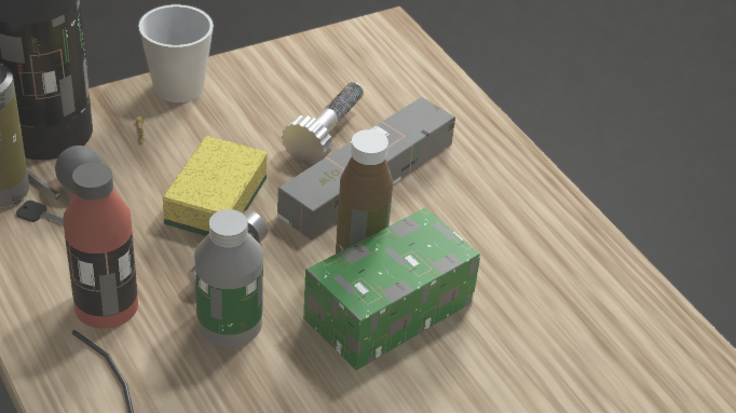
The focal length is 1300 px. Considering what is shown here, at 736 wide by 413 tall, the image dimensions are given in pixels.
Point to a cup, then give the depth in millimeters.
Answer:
(177, 63), 1273 millimeters

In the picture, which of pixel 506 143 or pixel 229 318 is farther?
pixel 506 143

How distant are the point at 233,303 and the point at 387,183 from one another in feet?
0.53

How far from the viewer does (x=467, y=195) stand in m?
1.24

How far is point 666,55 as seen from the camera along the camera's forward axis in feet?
8.73

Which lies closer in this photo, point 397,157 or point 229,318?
point 229,318

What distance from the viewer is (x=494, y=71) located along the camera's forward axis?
2.58 meters

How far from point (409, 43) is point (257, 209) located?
0.32 m

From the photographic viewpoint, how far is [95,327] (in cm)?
108.8

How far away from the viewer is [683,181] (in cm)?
236.7

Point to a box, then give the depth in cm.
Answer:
(406, 154), 123.3 cm

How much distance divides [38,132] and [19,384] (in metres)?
0.28

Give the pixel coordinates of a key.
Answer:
(36, 212)

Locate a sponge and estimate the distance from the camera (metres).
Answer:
[214, 183], 1.180 metres

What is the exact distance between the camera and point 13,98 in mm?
1125

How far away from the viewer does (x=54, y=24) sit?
114.7cm

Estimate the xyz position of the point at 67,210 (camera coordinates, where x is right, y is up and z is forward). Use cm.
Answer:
(-23.6, -0.3, 102.8)

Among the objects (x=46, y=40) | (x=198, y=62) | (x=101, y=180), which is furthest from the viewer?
(x=198, y=62)

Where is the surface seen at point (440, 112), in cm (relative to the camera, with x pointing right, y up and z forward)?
(7.2, 9.2, 127.2)

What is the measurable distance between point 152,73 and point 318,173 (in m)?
0.22

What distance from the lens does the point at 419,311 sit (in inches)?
42.60
